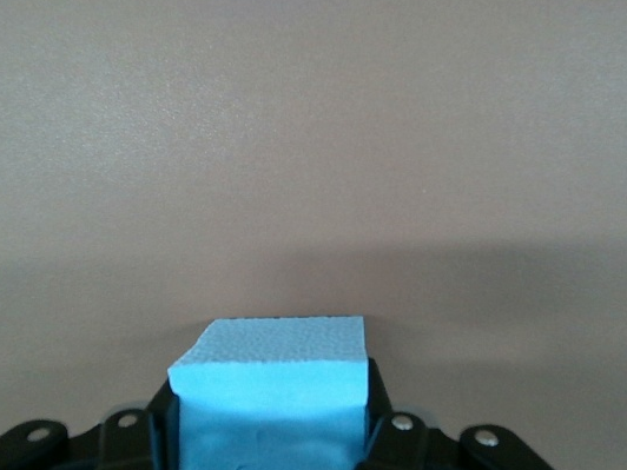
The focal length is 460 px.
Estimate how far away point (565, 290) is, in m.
0.183
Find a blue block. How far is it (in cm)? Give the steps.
Pixel: (274, 390)
Edges: (182, 406), (364, 406)
Size in the image = 364 - 182 = 182 px
Actual size ≈ 5.2 cm
Distance = focal length × actual size / size in the image = 460 × 5.2 / 182 = 13.1 cm
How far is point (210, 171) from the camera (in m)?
0.183
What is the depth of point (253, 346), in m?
0.145
